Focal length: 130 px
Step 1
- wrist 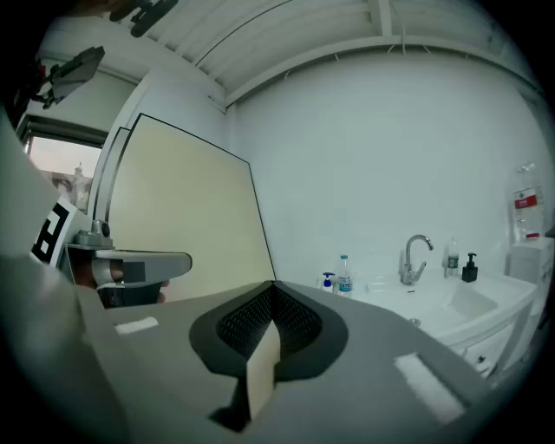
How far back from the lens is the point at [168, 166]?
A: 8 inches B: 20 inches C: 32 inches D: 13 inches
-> B: 20 inches
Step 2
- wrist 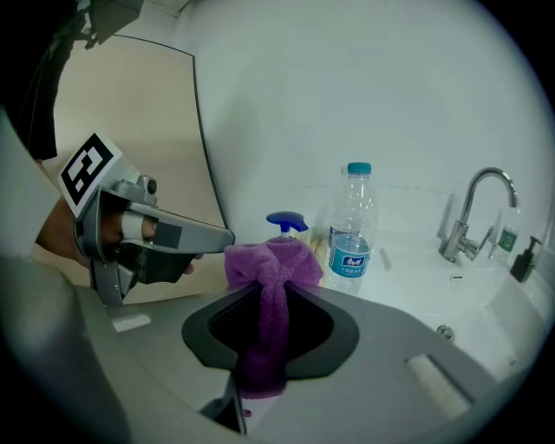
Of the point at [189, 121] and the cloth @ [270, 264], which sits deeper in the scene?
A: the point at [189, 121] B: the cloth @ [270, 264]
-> A: the point at [189, 121]
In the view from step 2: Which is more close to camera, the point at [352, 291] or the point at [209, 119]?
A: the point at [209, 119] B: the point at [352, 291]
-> B: the point at [352, 291]
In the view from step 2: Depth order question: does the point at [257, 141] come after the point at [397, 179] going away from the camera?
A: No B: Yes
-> B: Yes
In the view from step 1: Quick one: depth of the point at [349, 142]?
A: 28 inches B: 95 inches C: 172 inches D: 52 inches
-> A: 28 inches
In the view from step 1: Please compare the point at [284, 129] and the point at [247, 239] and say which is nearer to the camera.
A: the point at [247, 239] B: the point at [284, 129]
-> A: the point at [247, 239]
